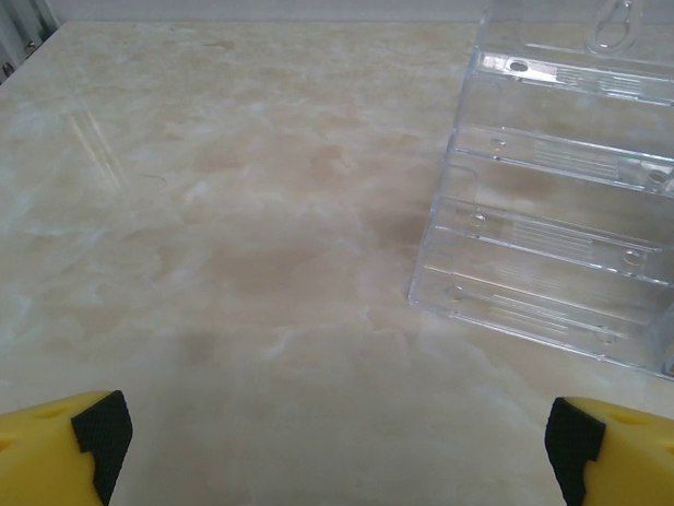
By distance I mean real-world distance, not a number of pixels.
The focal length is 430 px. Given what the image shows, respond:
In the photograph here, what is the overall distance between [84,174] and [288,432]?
0.629 ft

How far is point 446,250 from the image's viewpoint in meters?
0.205

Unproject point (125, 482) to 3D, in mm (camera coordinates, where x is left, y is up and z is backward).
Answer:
(71, -77, -141)

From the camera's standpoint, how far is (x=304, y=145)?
0.849ft

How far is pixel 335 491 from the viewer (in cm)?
13.9

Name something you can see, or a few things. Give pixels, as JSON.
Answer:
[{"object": "clear box", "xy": [559, 212]}]

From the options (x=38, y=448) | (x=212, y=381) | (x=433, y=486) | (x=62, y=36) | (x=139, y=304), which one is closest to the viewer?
(x=38, y=448)

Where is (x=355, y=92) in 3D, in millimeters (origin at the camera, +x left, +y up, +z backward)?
(-13, 110, -296)

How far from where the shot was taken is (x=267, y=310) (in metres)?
0.185

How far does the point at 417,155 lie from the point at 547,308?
0.114m

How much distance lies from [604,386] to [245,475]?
0.136 metres

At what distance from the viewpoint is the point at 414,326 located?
0.179 m

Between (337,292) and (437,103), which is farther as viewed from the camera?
(437,103)

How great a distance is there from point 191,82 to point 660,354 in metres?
0.317

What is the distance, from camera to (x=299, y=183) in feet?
0.779

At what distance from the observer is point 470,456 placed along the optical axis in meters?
0.146

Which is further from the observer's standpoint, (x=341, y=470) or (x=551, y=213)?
(x=551, y=213)

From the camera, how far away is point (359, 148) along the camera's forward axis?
0.257m
